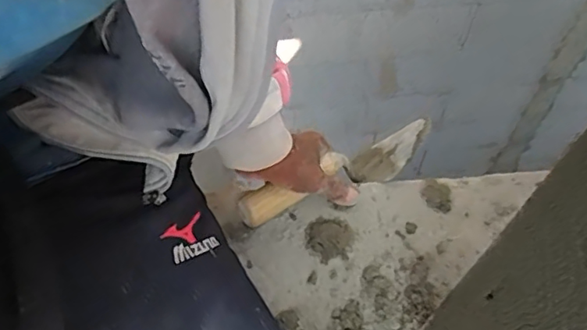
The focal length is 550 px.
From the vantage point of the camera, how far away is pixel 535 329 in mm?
289

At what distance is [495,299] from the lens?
13.23 inches

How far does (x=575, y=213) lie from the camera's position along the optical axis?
0.233 meters

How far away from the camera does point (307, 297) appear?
55.8 centimetres

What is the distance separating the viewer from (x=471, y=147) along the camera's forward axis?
85.84 inches

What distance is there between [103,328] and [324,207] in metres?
0.302

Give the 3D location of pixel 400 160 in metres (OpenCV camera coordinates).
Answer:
(0.128, -0.006, 0.652)

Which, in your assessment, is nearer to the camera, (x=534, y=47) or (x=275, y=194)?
(x=275, y=194)

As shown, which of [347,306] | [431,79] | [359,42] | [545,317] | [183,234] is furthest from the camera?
[431,79]

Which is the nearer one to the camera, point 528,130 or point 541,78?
point 541,78

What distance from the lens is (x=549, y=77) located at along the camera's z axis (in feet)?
6.312

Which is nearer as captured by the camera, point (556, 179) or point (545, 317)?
point (556, 179)

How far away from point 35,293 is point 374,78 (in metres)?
1.584

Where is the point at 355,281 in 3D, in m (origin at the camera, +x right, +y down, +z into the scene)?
(0.065, 0.122, 0.568)

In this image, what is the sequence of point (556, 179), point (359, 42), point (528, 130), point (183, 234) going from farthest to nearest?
1. point (528, 130)
2. point (359, 42)
3. point (183, 234)
4. point (556, 179)

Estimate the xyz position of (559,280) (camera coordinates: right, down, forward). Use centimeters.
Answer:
(13.0, 5.6, 25.6)

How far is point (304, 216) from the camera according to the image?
23.76 inches

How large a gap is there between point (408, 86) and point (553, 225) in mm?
1686

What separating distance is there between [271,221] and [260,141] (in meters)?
0.107

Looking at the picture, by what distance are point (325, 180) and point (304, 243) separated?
72 millimetres

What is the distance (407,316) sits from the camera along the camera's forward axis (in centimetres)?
54.6

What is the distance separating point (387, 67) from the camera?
1.789 meters

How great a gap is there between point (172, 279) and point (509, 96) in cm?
180.8
